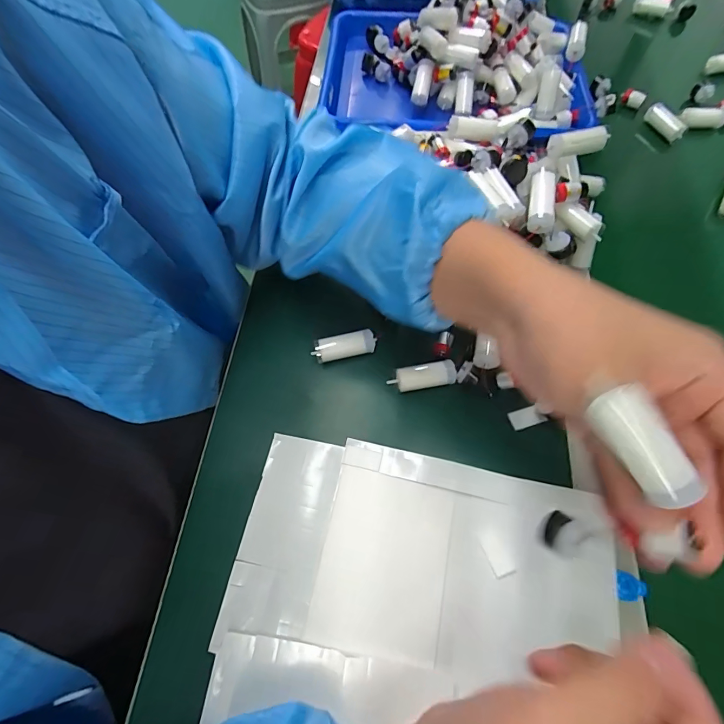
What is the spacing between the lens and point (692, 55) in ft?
2.719

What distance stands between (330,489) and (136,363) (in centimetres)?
16.5

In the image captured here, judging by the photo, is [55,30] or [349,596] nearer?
[55,30]

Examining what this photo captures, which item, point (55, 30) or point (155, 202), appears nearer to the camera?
point (55, 30)

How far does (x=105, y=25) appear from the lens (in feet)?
0.573

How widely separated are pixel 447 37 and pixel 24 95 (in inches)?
19.32

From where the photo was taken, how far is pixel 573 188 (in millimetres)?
354

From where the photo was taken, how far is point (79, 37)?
168mm

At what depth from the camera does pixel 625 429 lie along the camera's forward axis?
15.9 cm

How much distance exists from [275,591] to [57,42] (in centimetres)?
31.9

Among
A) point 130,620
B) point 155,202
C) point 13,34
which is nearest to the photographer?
point 13,34

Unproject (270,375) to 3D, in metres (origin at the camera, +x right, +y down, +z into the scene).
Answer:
(-0.081, 0.012, 0.358)

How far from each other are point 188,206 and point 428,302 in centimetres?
15.7

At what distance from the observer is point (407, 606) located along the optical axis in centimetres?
28.0

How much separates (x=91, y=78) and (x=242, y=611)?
1.020ft

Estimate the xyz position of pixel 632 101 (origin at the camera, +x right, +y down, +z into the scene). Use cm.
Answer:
(36.0, -34.6, 53.5)

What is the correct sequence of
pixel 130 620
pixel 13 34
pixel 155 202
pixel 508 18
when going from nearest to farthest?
pixel 13 34 → pixel 155 202 → pixel 130 620 → pixel 508 18

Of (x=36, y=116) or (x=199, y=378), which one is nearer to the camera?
(x=36, y=116)

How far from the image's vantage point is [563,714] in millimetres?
154

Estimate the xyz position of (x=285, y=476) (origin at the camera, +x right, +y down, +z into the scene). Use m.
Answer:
(-0.060, 0.089, 0.315)

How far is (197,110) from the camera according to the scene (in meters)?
0.230

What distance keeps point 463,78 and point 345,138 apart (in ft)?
1.038

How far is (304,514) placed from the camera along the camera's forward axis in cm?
30.6
